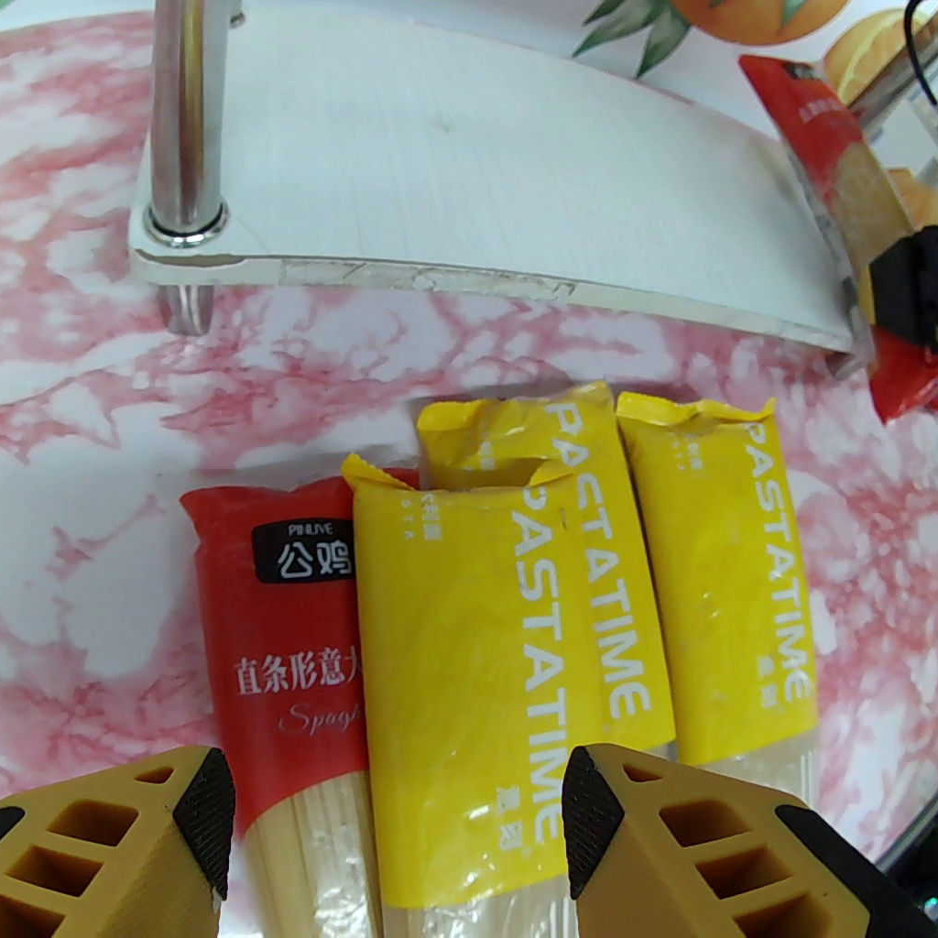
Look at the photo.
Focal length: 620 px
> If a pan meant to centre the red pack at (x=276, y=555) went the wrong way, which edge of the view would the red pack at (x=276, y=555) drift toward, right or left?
Left.
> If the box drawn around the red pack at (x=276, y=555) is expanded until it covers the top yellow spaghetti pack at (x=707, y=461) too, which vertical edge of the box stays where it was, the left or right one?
Left.
